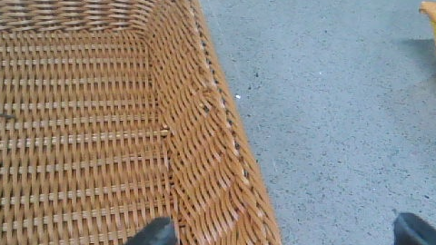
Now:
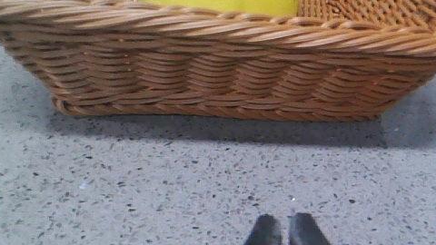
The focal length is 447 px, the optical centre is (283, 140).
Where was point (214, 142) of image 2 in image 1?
out of view
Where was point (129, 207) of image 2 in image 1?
out of view
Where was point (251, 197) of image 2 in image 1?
out of view
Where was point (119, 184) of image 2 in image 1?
out of view
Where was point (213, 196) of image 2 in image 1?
out of view
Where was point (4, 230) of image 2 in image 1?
out of view
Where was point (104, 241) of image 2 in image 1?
out of view
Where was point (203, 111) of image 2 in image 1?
out of view
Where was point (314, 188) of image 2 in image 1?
out of view
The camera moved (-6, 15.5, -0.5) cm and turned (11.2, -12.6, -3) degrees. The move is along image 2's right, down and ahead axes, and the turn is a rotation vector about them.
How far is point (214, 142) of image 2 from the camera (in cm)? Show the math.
Match in image 1: out of view, so can't triangulate
Depth by eye: about 21.7 cm
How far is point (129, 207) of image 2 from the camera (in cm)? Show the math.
Match in image 1: out of view, so can't triangulate
Depth by eye: about 17.7 cm
